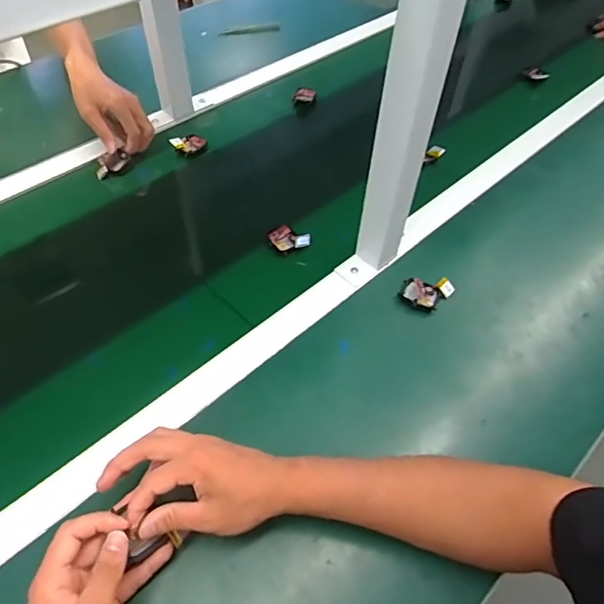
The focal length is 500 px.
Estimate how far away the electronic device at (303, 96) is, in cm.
88.9
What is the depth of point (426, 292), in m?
0.60
